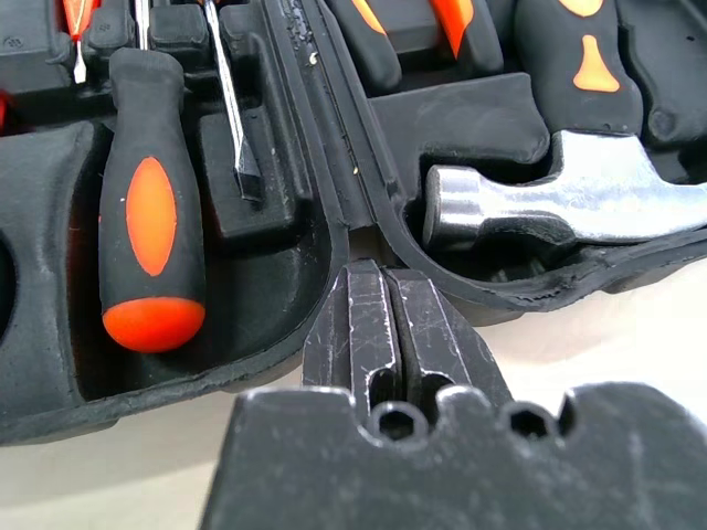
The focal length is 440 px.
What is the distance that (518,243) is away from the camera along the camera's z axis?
0.411ft

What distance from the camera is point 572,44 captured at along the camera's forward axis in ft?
0.462

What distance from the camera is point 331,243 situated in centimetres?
11.2

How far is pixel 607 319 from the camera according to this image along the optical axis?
0.151 m

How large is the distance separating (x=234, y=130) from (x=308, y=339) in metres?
0.087

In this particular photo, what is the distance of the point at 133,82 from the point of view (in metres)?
0.129

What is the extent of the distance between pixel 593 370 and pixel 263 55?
0.489ft

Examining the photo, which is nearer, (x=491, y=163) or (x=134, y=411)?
(x=134, y=411)

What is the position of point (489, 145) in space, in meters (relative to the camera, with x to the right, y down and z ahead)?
(0.041, -0.034, 0.129)

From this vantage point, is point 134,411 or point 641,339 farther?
point 641,339

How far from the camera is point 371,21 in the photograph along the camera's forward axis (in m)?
0.145

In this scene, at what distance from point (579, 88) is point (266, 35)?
0.332 feet

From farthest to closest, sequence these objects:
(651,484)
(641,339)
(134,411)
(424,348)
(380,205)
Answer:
(641,339) → (380,205) → (134,411) → (424,348) → (651,484)

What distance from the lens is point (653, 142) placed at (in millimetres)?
139

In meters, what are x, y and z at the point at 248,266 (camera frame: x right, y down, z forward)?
(-0.033, 0.002, 0.141)

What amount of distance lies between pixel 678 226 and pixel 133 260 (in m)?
0.147

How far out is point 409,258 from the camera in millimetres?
108

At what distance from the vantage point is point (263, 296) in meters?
0.138

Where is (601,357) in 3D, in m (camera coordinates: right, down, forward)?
(0.083, 0.032, 0.146)

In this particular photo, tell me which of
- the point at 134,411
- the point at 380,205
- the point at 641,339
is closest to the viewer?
the point at 134,411

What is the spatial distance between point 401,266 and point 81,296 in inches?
3.31

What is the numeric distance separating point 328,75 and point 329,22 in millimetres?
20

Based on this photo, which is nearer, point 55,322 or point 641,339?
point 55,322
